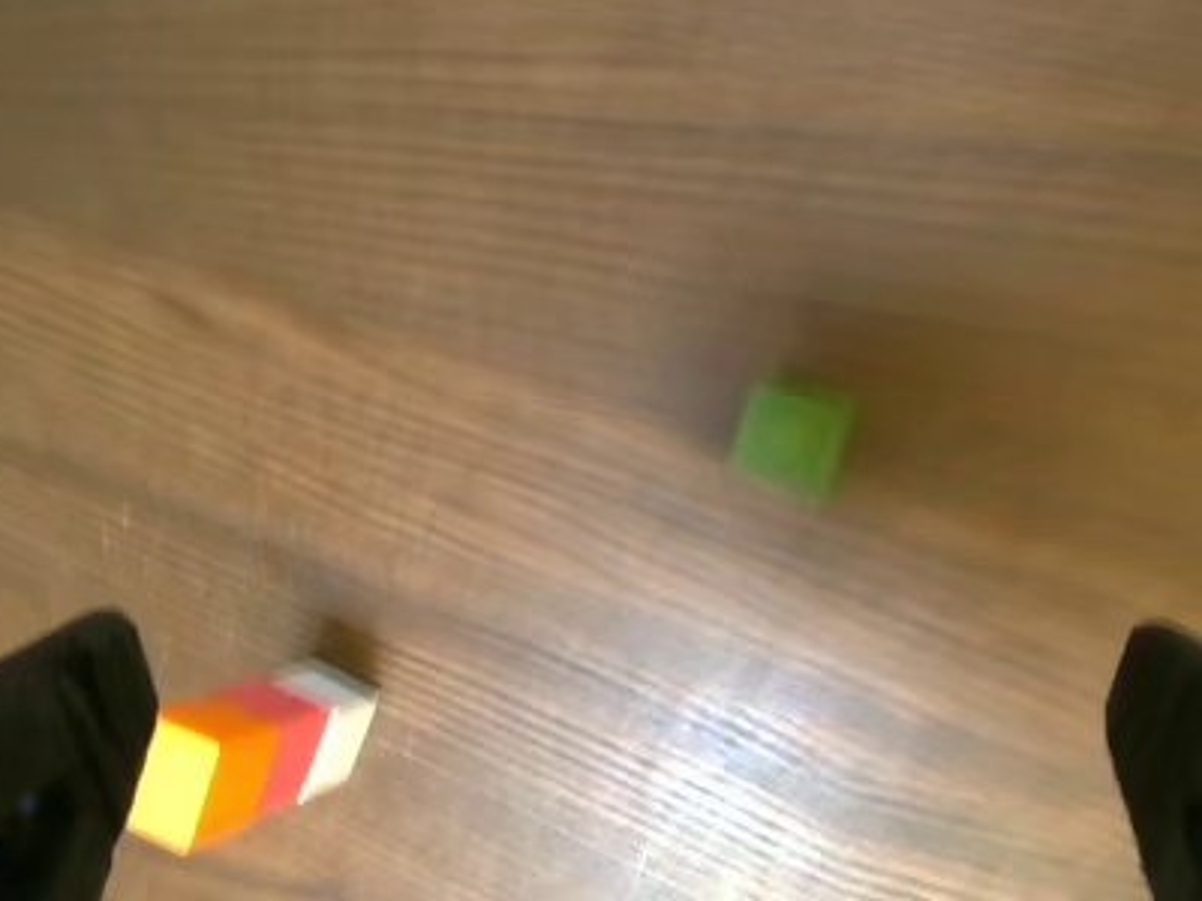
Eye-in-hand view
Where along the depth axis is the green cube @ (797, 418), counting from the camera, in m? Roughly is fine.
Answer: approximately 0.27 m
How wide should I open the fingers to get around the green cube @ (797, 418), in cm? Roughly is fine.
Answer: approximately 3 cm
